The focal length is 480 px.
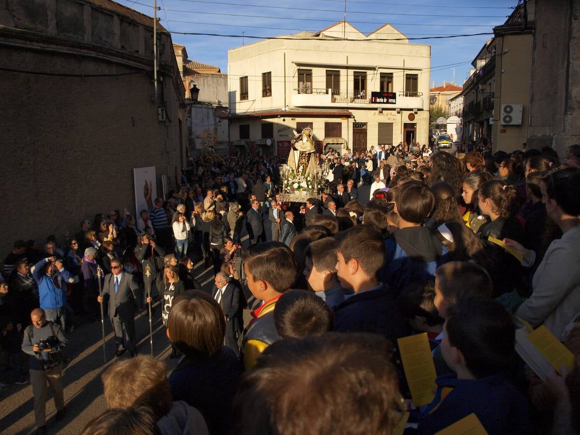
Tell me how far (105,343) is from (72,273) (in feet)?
5.61

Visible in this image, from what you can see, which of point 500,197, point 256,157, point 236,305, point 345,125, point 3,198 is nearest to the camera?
point 500,197

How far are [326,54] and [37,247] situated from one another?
98.0ft

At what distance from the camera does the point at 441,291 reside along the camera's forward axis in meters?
2.86

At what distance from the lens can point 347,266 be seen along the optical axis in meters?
3.08

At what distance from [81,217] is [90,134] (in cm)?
196

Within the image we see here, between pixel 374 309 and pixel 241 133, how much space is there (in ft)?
120

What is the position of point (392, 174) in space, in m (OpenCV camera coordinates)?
(2.89, -1.21, 13.61)

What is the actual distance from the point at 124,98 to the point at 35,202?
14.6 ft

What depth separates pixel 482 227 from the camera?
459cm

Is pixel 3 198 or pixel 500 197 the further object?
pixel 3 198

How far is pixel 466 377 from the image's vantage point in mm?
2131

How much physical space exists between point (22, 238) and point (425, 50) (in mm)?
35224

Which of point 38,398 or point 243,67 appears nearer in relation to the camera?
point 38,398

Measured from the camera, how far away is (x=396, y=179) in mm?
8703

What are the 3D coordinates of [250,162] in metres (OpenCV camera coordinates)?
(-2.34, -3.25, 28.22)

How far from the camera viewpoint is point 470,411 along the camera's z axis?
192 centimetres

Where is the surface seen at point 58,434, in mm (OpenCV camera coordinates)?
(-2579, 2422, 5363)

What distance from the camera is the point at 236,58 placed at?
38.3 meters

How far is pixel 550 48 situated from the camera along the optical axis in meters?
11.5

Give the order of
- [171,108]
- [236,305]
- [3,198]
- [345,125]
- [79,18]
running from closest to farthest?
[236,305]
[3,198]
[79,18]
[171,108]
[345,125]

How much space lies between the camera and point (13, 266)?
7.80m
